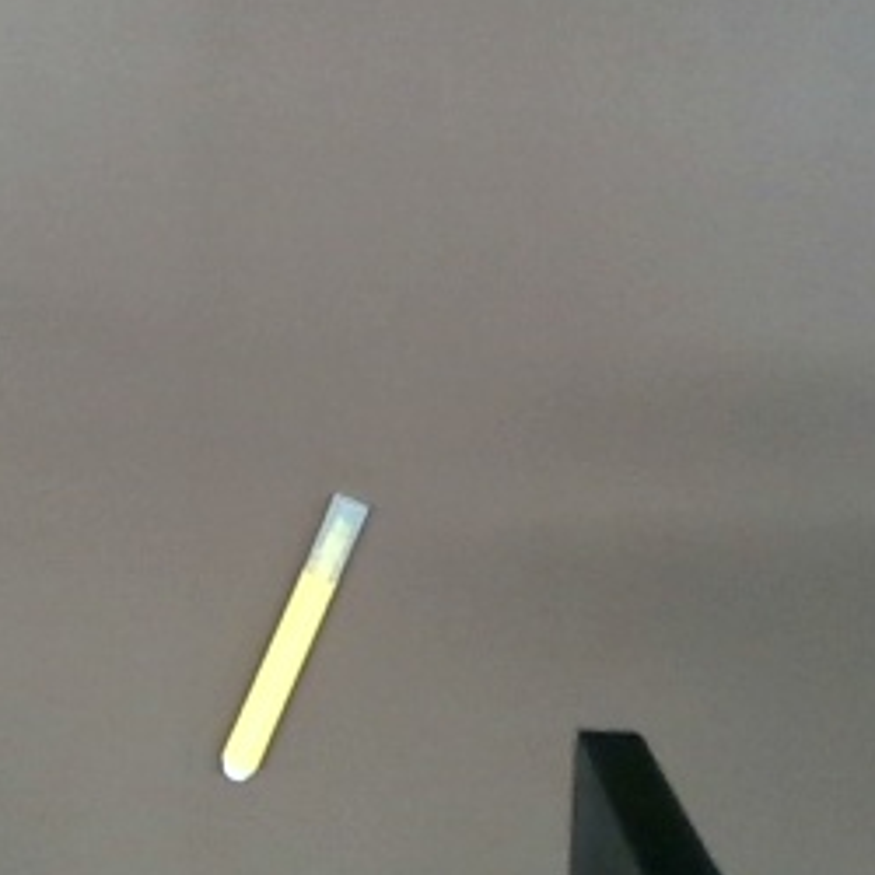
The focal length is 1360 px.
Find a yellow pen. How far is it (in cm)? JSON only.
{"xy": [344, 519], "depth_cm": 56.9}
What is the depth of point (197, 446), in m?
0.568
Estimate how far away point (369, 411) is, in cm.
56.6
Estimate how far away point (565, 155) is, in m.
0.553
